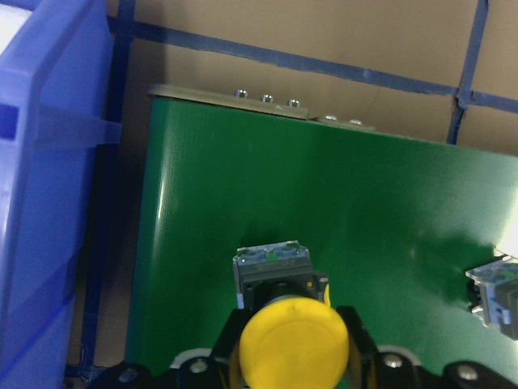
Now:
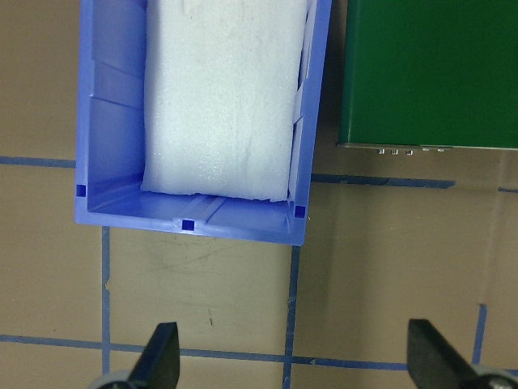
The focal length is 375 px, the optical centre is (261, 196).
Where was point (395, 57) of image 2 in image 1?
[227, 235]
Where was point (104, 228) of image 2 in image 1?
out of view
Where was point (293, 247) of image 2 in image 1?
out of view
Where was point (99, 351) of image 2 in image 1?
out of view
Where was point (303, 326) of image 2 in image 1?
out of view
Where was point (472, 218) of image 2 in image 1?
out of view
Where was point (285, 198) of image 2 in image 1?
out of view
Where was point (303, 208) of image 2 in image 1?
out of view
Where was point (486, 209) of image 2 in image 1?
out of view
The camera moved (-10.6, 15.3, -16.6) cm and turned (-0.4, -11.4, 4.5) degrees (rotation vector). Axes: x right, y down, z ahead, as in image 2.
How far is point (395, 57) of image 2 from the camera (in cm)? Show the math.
In image 1: (227, 235)
Lens distortion: small
Corrected for the turn = (227, 235) rotated by (0.4, 11.4, -4.5) degrees = (305, 232)
Parallax in y = 232 − 57 = 175 px
Pixels from centre = 232 − 196 = 36 px
Depth = (focal length × move down − pixels from centre × move ahead) / parallax = (375 × 15.3 − 36 × (-16.6)) / 175 = (5737.5 − (-597.6)) / 175 = 6335.1 / 175 = 36.2 cm
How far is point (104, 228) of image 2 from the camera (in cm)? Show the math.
In image 1: out of view, so can't triangulate
Estimated depth ≈ 47.0 cm
